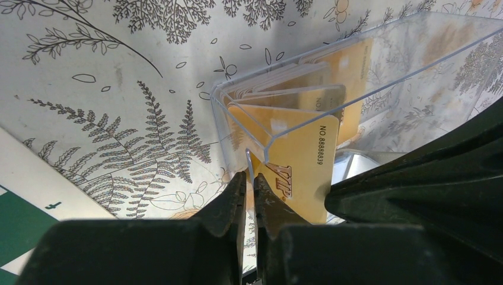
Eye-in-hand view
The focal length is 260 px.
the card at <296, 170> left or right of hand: right
